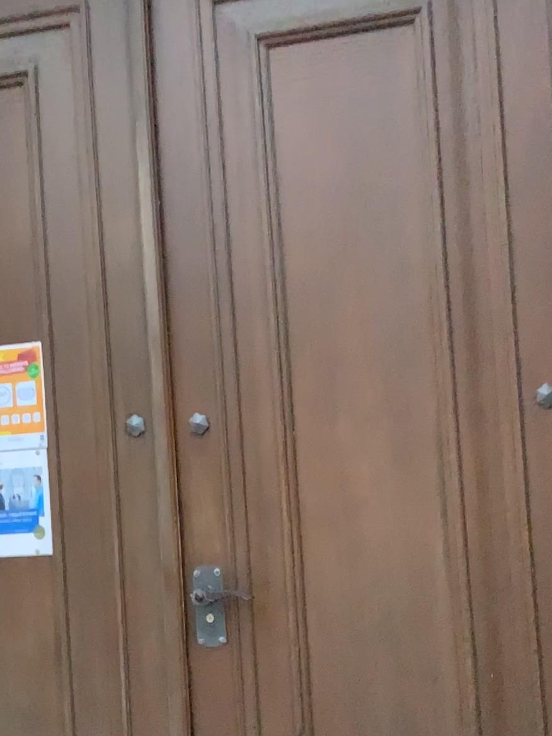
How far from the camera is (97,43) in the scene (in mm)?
2936

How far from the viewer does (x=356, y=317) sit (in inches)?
105

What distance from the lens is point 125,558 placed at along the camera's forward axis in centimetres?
280

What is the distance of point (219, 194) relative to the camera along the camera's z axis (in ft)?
9.20

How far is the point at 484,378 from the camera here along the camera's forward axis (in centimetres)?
256

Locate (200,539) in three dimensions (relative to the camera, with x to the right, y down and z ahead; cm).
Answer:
(-21, 47, 274)

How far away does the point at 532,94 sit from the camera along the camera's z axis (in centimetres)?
257

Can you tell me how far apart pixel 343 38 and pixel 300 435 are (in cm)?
107

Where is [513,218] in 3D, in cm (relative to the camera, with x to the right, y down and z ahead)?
(61, -38, 257)

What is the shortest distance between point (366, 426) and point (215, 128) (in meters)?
0.93

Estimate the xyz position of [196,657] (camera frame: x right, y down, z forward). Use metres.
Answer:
(-0.22, 0.79, 2.72)

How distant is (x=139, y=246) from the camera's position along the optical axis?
9.32 feet

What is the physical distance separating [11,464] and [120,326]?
517 millimetres

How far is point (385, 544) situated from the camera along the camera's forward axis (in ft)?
8.53

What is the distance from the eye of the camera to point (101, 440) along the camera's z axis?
112 inches

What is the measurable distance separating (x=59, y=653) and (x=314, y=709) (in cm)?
75

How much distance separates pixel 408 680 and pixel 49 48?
6.69 ft
